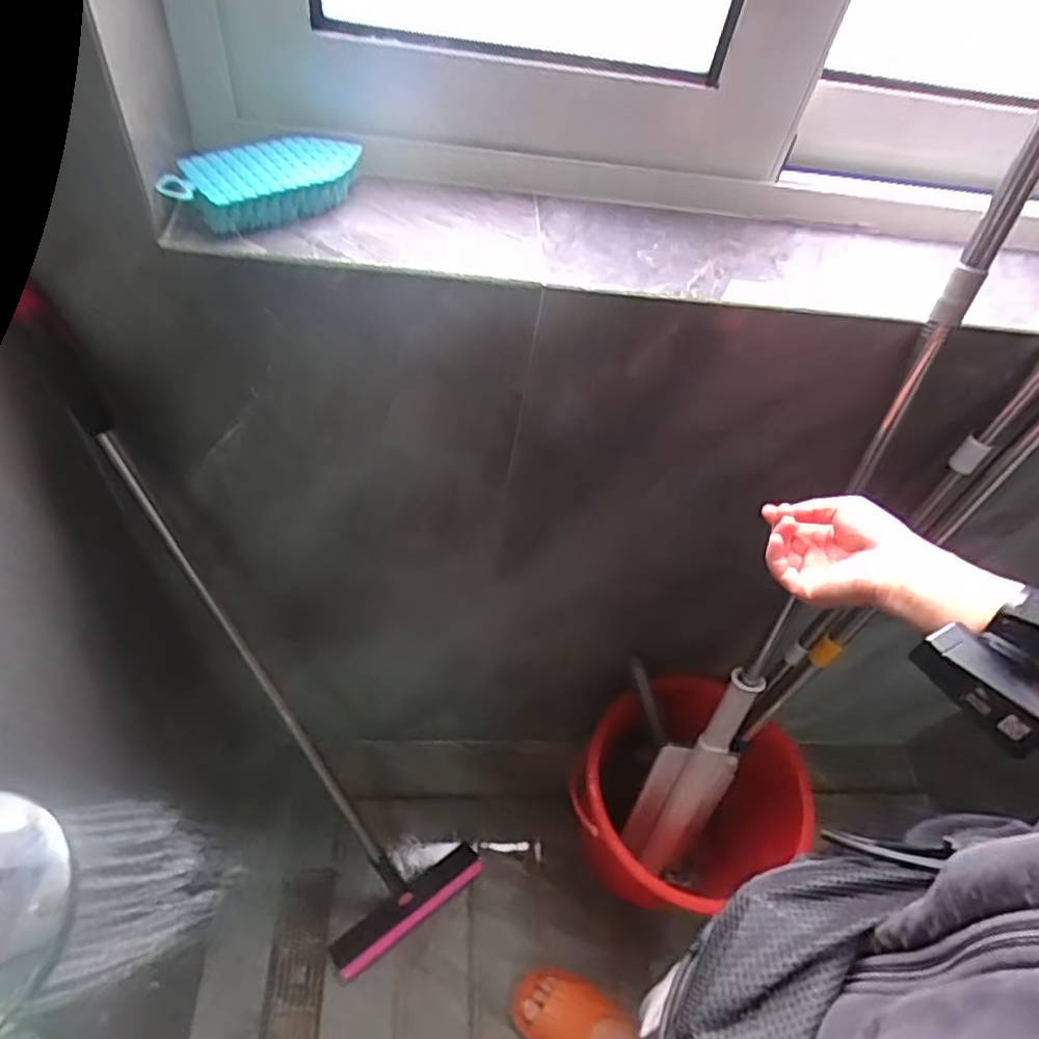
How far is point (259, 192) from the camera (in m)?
0.48
